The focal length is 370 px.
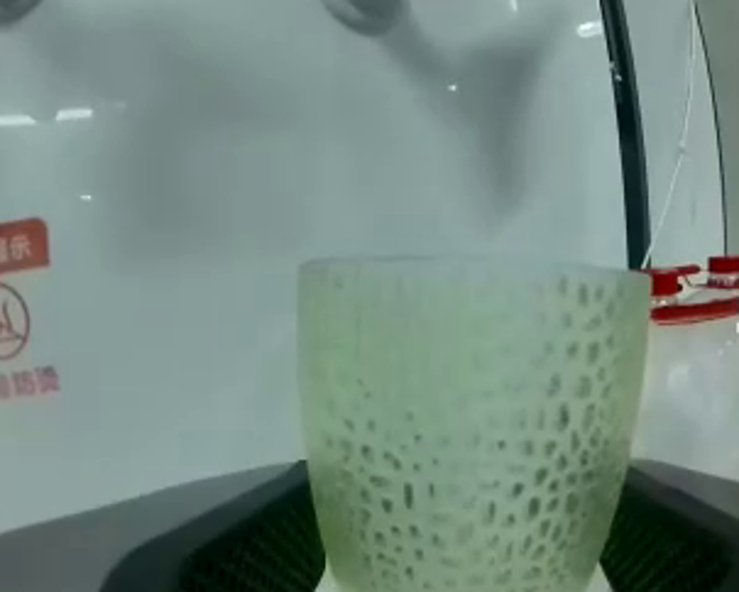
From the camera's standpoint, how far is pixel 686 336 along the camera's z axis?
0.287 metres

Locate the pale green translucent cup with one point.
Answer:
(466, 468)

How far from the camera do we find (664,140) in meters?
0.840

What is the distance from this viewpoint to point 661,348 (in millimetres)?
291

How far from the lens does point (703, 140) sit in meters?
0.716

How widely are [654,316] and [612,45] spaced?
117.8 cm

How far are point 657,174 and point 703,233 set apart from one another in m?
0.246

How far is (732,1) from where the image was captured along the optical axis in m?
0.523

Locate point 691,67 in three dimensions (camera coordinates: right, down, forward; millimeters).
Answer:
(877, -658, 676)

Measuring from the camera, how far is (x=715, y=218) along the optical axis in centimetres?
72.9

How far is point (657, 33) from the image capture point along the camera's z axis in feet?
2.516

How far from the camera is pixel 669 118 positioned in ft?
2.650

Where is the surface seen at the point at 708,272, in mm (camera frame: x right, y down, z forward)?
(602, -35, 487)

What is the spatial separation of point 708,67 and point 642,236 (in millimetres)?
571
